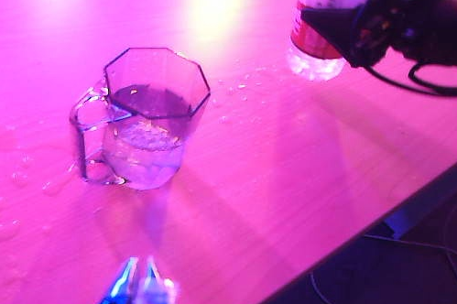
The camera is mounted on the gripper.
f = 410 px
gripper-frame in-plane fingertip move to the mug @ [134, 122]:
2.6 centimetres to the left / 7.1 centimetres down
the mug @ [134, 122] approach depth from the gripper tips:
18.8 centimetres
